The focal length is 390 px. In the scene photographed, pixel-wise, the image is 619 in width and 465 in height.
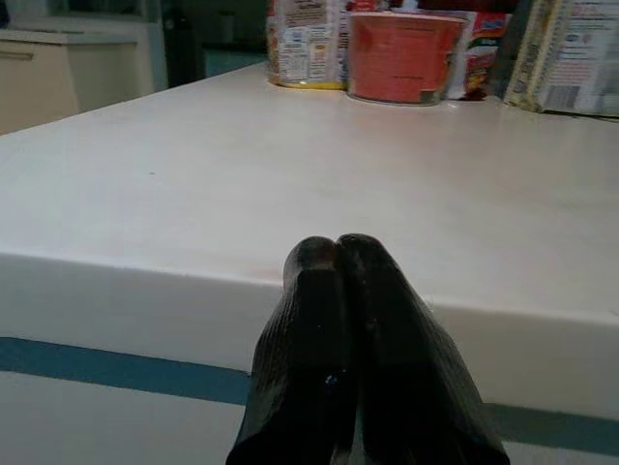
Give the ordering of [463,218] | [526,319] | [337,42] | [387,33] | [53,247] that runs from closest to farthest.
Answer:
[526,319] → [53,247] → [463,218] → [387,33] → [337,42]

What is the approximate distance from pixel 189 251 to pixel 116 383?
2.15 inches

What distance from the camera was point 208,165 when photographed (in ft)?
0.702

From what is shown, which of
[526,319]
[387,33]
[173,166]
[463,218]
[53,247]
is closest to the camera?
[526,319]

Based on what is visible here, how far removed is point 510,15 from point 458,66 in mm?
91

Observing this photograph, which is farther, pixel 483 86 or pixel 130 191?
pixel 483 86

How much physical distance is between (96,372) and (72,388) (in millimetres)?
15

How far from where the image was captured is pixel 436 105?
44.5 cm

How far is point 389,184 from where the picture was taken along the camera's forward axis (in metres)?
0.202

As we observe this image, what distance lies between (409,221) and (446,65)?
322mm

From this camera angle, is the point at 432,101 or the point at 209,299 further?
the point at 432,101

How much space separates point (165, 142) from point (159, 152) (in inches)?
0.92

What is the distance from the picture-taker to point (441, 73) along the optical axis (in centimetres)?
41.2

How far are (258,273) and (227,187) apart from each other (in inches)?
3.11

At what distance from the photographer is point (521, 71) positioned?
44.9 cm

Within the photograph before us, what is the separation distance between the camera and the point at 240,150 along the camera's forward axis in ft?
0.806

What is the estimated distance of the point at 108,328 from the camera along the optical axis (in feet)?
0.404

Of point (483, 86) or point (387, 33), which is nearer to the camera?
point (387, 33)

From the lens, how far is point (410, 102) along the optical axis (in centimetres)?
41.6

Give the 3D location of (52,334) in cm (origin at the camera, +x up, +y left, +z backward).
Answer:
(-3.5, 8.4, -12.7)

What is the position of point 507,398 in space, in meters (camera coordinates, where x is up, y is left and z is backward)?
(-0.052, -0.060, -0.116)

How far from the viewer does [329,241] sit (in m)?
0.102

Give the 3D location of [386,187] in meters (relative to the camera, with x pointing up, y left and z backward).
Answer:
(0.020, -0.039, -0.197)
